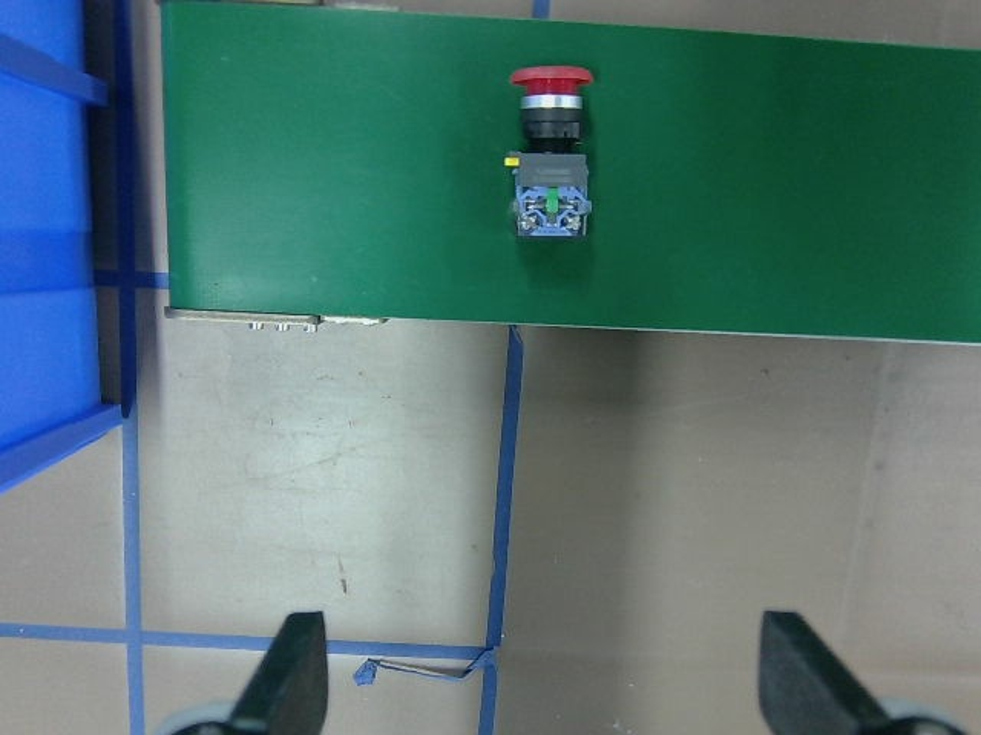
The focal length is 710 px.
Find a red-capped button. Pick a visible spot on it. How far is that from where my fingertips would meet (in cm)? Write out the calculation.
Where the fingertips would meet: at (549, 625), depth ≈ 16.0 cm
Red-capped button: at (540, 80), depth ≈ 34.7 cm
Ahead = object depth - fingertip depth = 34.7 - 16.0 = 18.7 cm
Right of the fingertips ≈ 1.0 cm
Down from the fingertips ≈ -19.9 cm
Distance = √(ahead² + right² + down²) = √(18.7² + 1.0² + (-19.9)²) = 27.3 cm
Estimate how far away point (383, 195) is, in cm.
36.2
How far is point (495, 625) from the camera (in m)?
0.48
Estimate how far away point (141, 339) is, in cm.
44.1
